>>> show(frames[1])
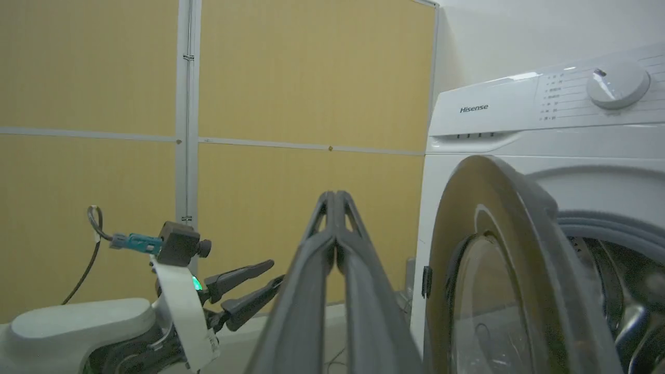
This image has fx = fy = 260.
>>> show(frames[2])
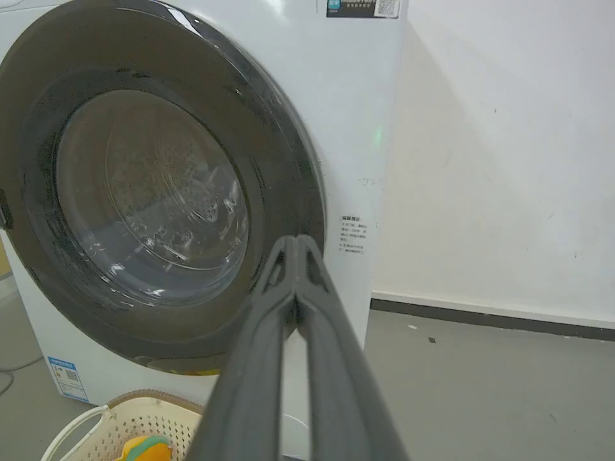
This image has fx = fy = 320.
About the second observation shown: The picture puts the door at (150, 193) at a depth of 458 millimeters.
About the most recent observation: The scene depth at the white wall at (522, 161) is 763 millimeters.
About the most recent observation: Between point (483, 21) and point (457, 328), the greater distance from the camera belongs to point (457, 328).
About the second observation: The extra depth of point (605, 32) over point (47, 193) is 215 millimeters.
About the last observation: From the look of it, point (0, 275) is 958 millimeters from the camera.
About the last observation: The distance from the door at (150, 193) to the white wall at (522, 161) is 817 millimeters.
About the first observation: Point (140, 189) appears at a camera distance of 818 millimeters.
